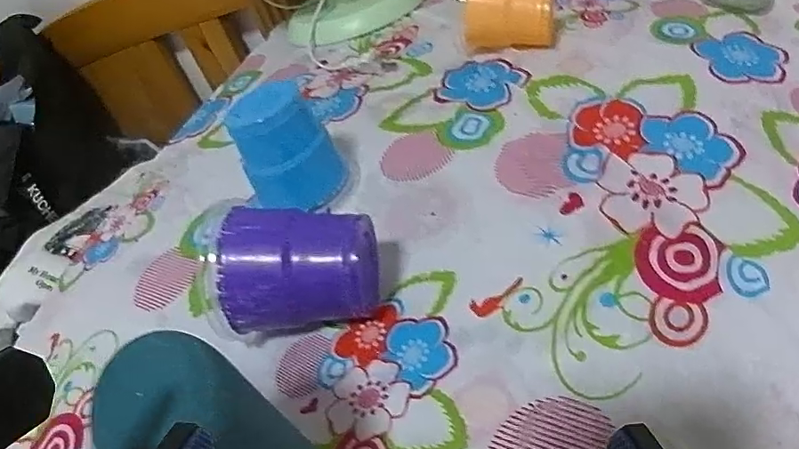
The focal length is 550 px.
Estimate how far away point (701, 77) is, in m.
0.352
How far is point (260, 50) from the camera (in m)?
0.619
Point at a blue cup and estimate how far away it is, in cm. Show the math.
Position in the image: (291, 161)
Endpoints: (244, 169), (325, 128)
Apparent span = √((325 − 244)² + (169 − 128)²) = 91 px
Actual span ≈ 5.9 cm
Depth = focal length × actual span ÷ apparent span = 550 × 5.9 ÷ 91 = 35.7 cm
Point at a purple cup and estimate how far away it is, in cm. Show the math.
Position in the image: (286, 269)
Endpoints: (293, 210), (299, 327)
Apparent span = √((299 − 293)² + (327 − 210)²) = 117 px
Actual span ≈ 5.9 cm
Depth = focal length × actual span ÷ apparent span = 550 × 5.9 ÷ 117 = 27.7 cm
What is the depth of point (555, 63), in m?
0.411
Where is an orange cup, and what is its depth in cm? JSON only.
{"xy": [509, 12], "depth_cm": 40.5}
